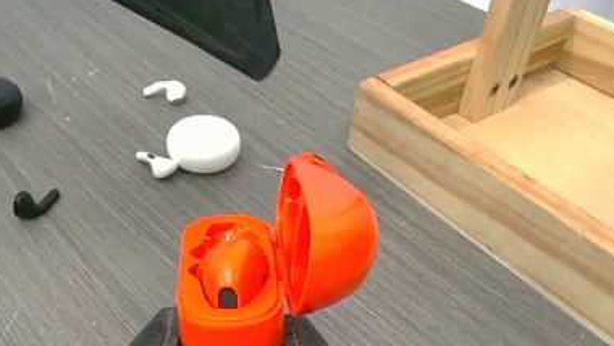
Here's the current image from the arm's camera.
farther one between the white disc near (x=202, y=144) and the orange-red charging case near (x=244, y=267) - the white disc
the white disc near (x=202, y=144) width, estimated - 5 centimeters
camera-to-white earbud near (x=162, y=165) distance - 41 centimeters
